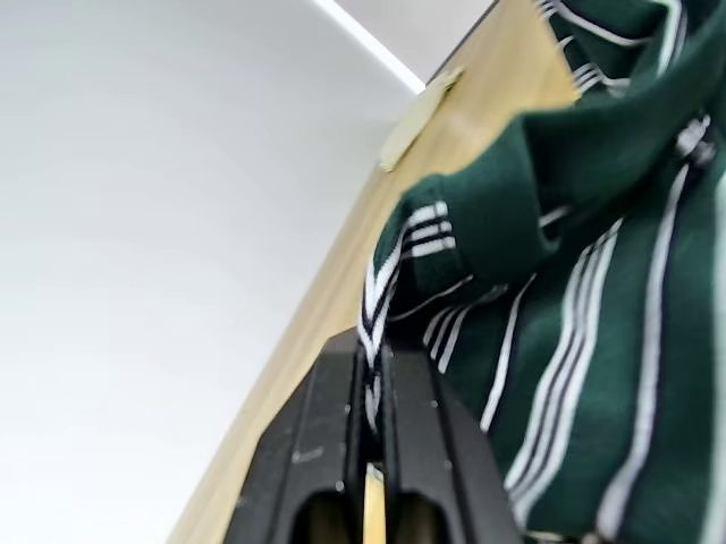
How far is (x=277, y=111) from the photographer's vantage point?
728 mm

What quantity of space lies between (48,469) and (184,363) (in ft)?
0.692

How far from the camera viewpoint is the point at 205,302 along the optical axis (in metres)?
0.600

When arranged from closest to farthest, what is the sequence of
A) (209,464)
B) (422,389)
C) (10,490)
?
1. (422,389)
2. (10,490)
3. (209,464)

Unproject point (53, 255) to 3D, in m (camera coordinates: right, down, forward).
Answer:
(-0.463, -0.056, 0.505)

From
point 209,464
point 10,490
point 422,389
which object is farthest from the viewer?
point 209,464

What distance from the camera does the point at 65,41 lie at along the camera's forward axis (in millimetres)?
563

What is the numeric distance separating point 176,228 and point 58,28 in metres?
0.386

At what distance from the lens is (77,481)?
1.566ft

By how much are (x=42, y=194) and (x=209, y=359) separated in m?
0.350

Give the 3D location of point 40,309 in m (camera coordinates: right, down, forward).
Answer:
(-0.466, 0.023, 0.485)

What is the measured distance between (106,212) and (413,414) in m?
0.663

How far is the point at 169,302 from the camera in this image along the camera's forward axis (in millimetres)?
566

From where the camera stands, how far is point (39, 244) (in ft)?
1.635

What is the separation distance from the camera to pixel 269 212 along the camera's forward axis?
0.684m

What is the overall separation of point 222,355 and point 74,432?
0.219m

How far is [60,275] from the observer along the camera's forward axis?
505 mm

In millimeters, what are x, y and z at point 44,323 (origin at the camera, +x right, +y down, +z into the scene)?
(-459, 42, 485)

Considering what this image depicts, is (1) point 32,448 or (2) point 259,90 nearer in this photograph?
(1) point 32,448

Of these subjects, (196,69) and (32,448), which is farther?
(196,69)

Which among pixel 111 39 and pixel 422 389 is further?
pixel 111 39

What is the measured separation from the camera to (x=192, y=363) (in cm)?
57.7

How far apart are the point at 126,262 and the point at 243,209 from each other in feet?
0.705
